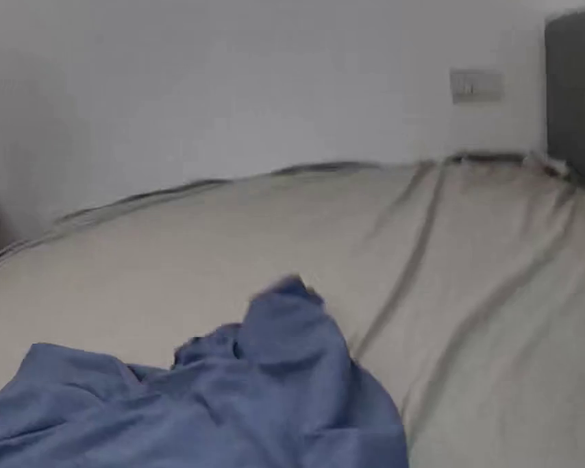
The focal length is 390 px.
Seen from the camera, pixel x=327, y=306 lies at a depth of 483 millimeters.
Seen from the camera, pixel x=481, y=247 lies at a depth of 587 millimeters.
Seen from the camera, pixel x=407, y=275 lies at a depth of 529 millimeters.
